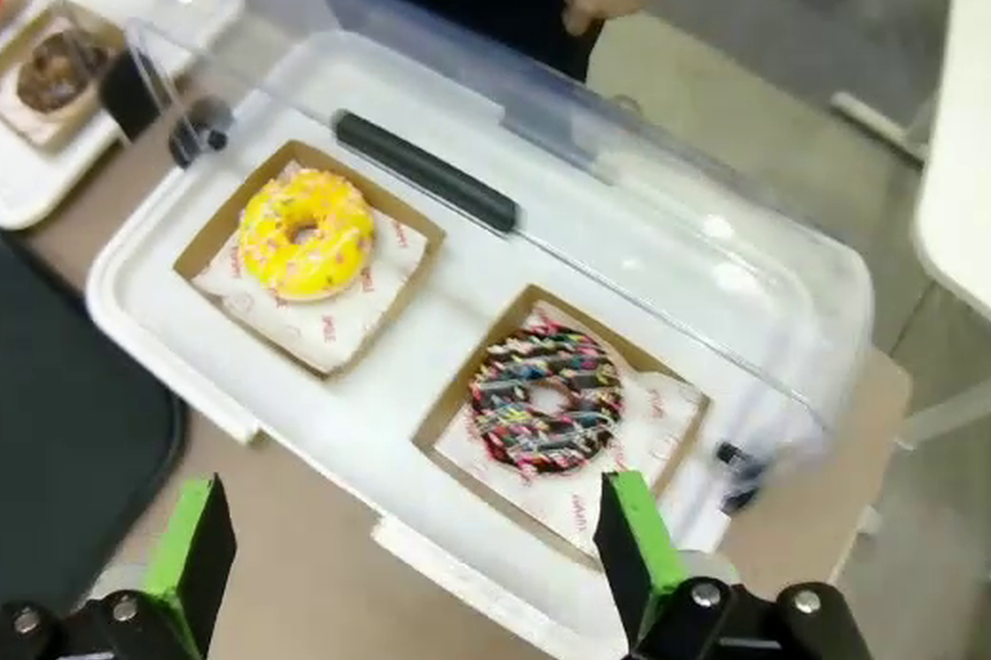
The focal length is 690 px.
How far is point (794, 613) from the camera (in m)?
0.08
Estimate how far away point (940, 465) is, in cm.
117.5
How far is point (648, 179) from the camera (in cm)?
31.5
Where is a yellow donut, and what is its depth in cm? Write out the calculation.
Location: (308, 222)
Edges: (261, 281), (354, 188)
Apparent size = √((354 - 261)² + (281 - 188)²) = 132 px
Real size ≈ 8.7 cm
Distance = focal length × real size / apparent size = 690 × 8.7 / 132 = 45.5 cm
